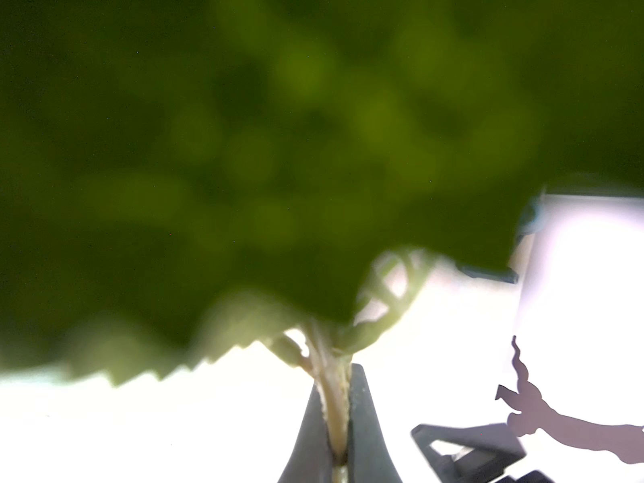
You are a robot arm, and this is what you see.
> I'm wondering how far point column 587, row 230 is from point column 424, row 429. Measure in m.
0.693 metres
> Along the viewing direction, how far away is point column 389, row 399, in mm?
325 millimetres
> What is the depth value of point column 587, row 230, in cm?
58.6 centimetres
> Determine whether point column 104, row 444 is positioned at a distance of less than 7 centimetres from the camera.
no
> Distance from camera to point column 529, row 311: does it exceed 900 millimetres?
no
